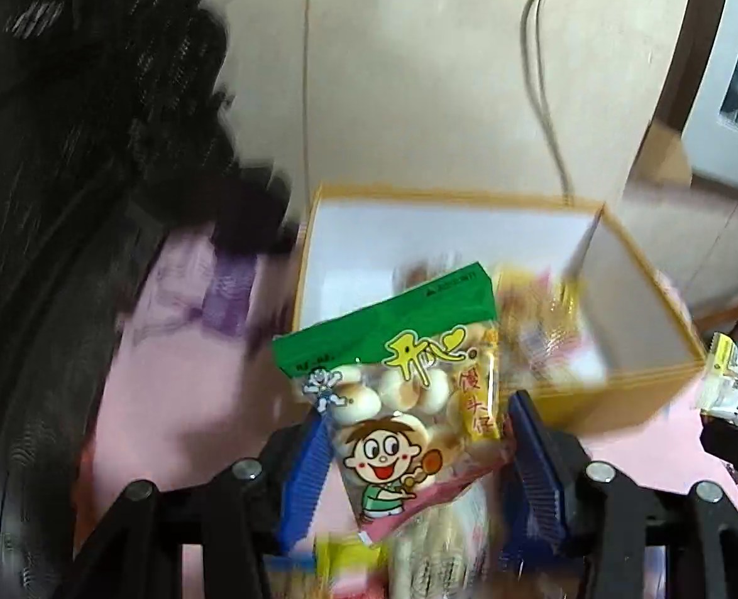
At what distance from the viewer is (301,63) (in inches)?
14.90

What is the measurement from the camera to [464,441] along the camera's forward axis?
0.107m

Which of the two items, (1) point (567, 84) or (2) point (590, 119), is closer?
(1) point (567, 84)

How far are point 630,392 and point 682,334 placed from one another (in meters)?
0.095

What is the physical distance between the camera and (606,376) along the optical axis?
1.167 ft

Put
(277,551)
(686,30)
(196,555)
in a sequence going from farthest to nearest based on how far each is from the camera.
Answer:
(686,30)
(196,555)
(277,551)

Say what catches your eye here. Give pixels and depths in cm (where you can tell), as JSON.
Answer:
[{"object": "cartoon child", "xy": [378, 456], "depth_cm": 10.8}, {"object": "cable", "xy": [539, 56]}, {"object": "yellow box", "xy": [623, 401], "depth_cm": 23.9}]

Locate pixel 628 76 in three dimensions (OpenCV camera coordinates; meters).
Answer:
(0.327, -0.298, 0.359)

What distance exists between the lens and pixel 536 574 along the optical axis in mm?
210

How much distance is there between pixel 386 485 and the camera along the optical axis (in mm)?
107

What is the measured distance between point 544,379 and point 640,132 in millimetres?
402

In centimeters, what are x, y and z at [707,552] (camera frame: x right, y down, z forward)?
(5.6, 4.5, 3.6)

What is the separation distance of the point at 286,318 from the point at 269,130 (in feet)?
0.762

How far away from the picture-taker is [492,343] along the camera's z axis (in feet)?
0.360

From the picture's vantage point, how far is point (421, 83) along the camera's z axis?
39.9cm

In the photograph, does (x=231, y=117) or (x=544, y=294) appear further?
(x=231, y=117)

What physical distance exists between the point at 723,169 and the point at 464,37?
0.479 metres

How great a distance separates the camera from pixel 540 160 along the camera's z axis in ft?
1.528
